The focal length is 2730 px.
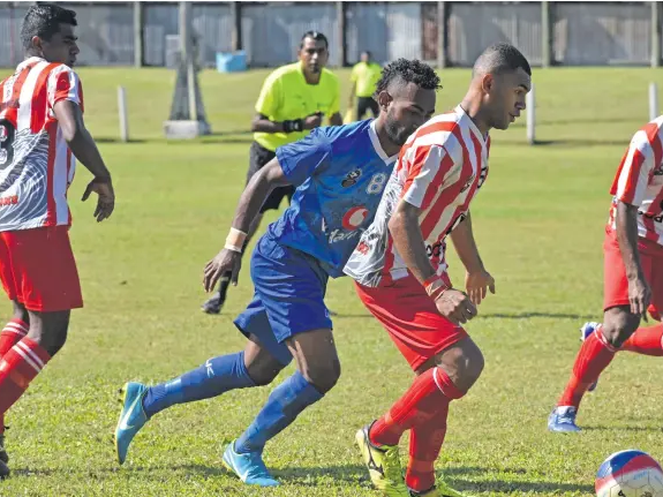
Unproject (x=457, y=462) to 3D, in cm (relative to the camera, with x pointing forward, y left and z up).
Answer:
(1404, -65, -110)

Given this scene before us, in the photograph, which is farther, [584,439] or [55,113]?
[584,439]

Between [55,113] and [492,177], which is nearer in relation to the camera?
[55,113]

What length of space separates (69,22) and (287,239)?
5.20 feet

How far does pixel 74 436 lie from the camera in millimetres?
14969

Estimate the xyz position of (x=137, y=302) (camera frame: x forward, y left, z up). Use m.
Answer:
(25.04, 1.77, -0.50)

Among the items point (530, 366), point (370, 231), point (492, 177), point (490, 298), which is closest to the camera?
point (370, 231)

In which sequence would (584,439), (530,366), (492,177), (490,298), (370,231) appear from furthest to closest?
1. (492,177)
2. (490,298)
3. (530,366)
4. (584,439)
5. (370,231)

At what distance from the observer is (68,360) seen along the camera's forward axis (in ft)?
64.9

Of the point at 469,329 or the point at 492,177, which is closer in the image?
the point at 469,329

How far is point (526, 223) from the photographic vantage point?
36.6 meters

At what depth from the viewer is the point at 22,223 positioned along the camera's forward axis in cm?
1305

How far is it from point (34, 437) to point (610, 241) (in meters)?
3.54

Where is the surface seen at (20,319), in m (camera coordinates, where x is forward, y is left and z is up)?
(13.64, 1.55, -0.36)

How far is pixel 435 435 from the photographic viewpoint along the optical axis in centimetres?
1216

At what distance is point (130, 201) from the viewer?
41.4 metres

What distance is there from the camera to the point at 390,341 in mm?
21246

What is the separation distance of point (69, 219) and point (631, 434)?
3.86 m

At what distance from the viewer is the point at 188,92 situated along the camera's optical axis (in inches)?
2738

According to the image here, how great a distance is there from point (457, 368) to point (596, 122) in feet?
197

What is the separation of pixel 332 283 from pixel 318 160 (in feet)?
47.8

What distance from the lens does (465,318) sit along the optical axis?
11.2 metres

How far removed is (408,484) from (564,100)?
2614 inches
